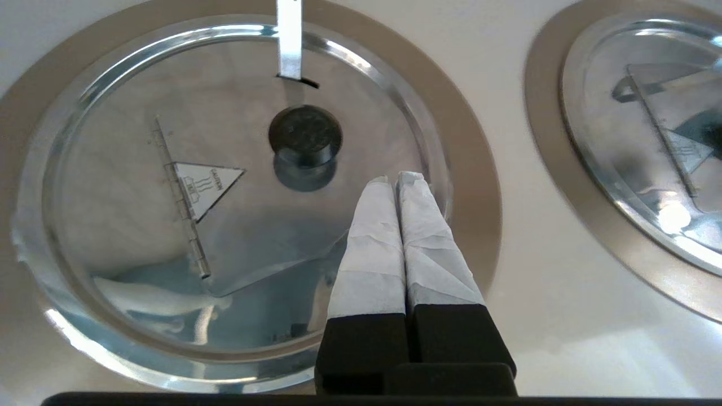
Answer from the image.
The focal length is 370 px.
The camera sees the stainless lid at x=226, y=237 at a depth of 0.214 m.
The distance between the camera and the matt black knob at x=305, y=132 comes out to 0.222 m.
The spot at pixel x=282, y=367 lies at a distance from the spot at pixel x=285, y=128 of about 0.135 m.
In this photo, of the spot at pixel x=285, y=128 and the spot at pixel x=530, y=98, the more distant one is the spot at pixel x=530, y=98.
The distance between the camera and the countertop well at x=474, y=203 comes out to 0.244 m.
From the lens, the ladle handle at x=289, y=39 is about 0.250 m away.
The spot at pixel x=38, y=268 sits 0.188 m from the camera.
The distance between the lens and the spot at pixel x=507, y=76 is 0.293 m.
